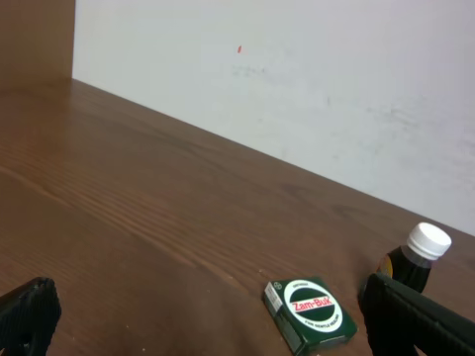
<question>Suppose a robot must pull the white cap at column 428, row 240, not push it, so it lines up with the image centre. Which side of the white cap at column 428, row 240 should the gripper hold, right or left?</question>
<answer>left</answer>
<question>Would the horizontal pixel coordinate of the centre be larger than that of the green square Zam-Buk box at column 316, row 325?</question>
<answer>no</answer>
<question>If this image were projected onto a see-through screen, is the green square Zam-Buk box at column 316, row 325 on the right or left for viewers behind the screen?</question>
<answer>left</answer>
